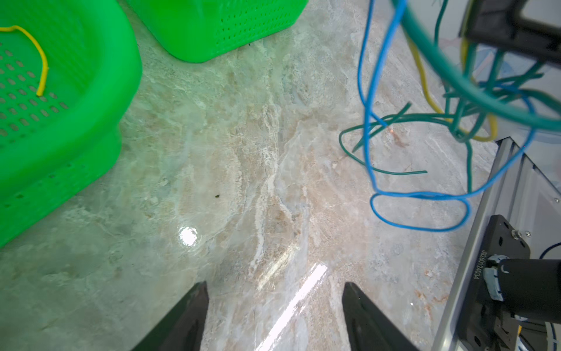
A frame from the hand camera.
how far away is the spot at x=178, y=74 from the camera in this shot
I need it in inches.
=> 8.2in.
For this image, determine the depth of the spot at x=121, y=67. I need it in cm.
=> 9.4cm.
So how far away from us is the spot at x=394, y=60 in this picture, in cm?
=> 35.0cm.
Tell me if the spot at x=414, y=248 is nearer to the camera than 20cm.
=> Nope.
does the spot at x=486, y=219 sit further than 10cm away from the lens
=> Yep.
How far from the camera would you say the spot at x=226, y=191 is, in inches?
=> 7.4in.
